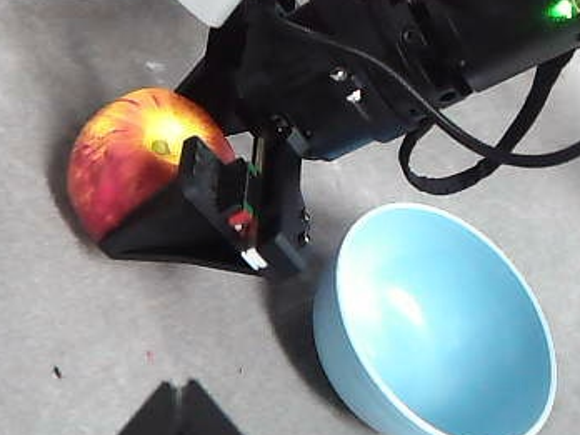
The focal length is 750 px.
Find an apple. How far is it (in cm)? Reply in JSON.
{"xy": [135, 144], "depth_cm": 31.7}
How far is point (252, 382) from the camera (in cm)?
35.9
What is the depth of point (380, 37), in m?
0.27
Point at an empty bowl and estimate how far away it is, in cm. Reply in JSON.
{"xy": [435, 327], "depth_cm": 40.4}
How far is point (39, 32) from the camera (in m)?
0.41
